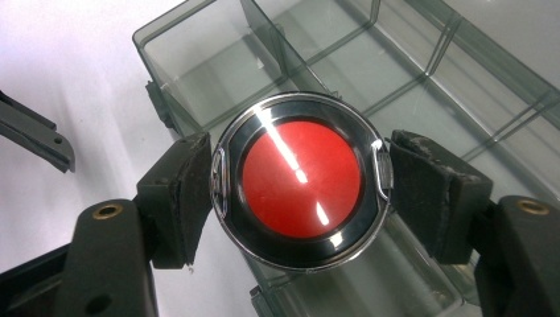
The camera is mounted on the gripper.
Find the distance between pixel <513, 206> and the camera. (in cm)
6.4 centimeters
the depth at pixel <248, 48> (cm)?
18.8 centimeters
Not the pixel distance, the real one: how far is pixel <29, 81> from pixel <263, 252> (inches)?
9.8 inches
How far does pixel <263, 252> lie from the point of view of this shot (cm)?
8.4 centimeters
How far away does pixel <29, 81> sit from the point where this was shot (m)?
0.220 meters
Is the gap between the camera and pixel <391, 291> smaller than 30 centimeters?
yes
